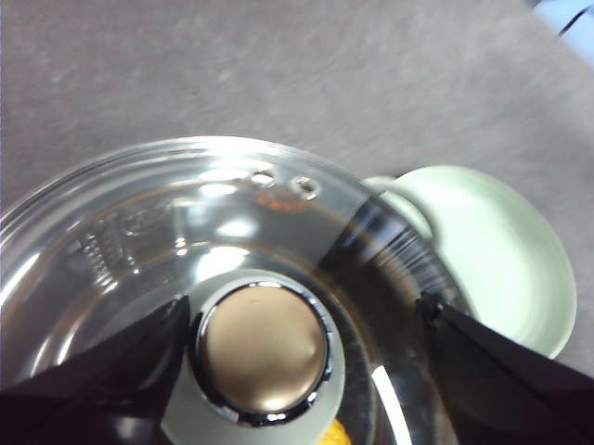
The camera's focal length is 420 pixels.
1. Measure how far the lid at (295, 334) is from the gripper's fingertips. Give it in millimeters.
It measures 9 mm.
